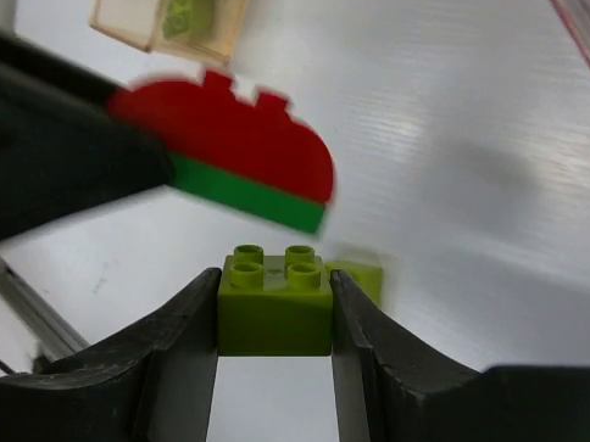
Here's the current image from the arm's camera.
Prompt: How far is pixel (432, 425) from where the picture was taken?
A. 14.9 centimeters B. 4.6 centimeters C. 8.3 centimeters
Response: B. 4.6 centimeters

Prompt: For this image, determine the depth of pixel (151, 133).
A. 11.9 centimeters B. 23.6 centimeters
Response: A. 11.9 centimeters

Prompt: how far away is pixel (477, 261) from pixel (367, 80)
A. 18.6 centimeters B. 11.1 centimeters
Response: B. 11.1 centimeters

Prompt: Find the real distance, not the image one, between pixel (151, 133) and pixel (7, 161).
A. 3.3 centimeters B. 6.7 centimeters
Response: A. 3.3 centimeters

